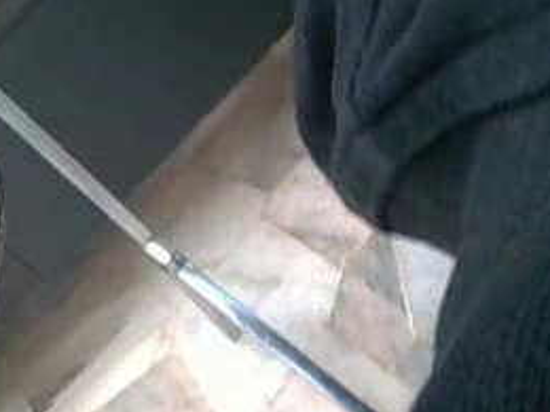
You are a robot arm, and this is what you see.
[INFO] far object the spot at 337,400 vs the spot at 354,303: spot at 354,303
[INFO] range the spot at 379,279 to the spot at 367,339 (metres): 0.10
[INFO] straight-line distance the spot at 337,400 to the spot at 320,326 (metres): 0.21
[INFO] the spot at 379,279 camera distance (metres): 1.24
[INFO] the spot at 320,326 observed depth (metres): 1.25
